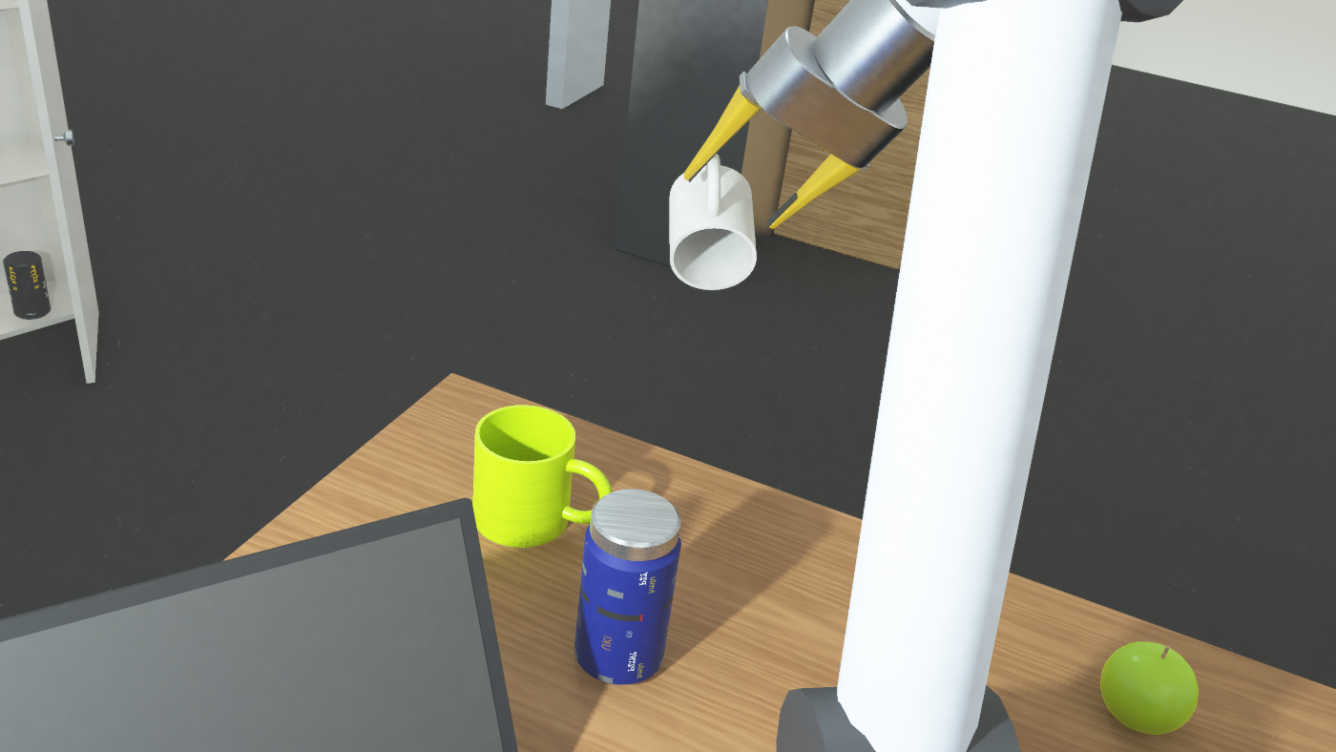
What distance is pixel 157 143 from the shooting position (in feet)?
10.265

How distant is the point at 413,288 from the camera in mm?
2639

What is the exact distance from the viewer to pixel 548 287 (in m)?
2.712

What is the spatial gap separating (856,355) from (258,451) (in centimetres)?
126.1

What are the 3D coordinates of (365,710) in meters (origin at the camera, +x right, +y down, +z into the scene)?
(-0.163, 0.181, 0.642)

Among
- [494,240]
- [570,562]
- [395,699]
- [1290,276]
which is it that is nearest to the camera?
[395,699]

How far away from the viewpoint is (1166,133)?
4139 mm

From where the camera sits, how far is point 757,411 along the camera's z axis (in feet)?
7.810

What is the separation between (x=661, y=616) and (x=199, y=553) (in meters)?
1.325

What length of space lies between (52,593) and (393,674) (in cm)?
135.8

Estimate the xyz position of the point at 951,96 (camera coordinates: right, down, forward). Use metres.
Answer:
(0.112, -0.110, 0.469)

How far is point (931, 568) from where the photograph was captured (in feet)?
1.729

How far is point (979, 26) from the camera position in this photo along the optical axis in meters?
0.455

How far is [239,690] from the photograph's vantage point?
609mm

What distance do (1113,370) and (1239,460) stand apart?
353 millimetres

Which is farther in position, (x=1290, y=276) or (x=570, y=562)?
(x=1290, y=276)

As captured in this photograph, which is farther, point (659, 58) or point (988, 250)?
point (659, 58)
